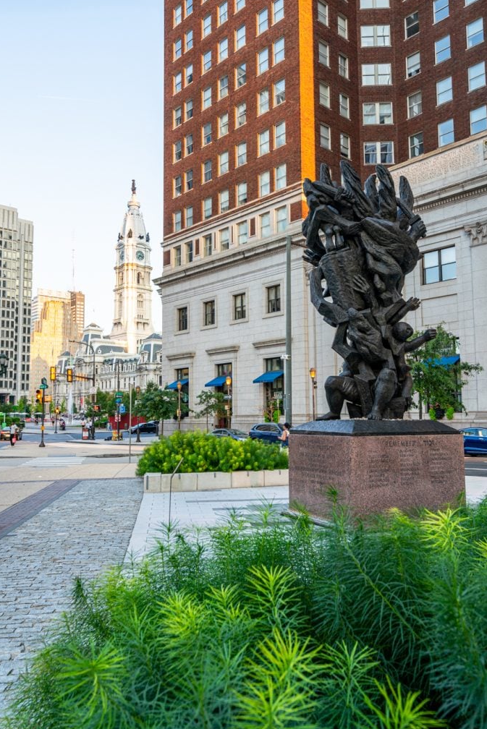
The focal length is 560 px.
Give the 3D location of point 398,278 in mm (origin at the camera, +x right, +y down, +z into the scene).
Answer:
(3001, -1676, 10879)

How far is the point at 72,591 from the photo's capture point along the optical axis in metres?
2.87

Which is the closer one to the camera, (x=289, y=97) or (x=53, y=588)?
(x=53, y=588)

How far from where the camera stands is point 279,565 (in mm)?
2619

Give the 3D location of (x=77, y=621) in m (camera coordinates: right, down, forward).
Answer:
(-0.79, 1.23, 2.68)

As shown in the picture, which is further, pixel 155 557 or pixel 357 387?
pixel 357 387

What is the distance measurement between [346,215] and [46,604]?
27.3 ft

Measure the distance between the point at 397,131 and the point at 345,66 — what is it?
7215mm

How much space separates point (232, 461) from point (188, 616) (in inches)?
612

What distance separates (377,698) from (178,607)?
72 centimetres

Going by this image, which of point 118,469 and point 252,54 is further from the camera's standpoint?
point 252,54

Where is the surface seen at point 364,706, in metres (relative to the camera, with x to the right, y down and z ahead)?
(0.36, 1.03, 1.69)

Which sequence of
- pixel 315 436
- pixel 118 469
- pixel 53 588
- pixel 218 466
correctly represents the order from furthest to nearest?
pixel 118 469
pixel 218 466
pixel 315 436
pixel 53 588

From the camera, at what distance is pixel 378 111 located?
46.1 meters

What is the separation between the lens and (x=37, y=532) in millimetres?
10573

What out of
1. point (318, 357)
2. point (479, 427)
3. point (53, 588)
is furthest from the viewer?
point (318, 357)

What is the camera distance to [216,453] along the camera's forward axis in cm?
1772

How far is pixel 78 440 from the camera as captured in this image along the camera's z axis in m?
61.8

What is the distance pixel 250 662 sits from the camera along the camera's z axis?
5.65ft

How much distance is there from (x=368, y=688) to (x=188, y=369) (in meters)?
50.8

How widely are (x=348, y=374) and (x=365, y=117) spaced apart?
41472 mm

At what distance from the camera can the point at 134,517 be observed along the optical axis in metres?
12.1

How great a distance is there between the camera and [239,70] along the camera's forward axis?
48.8 meters
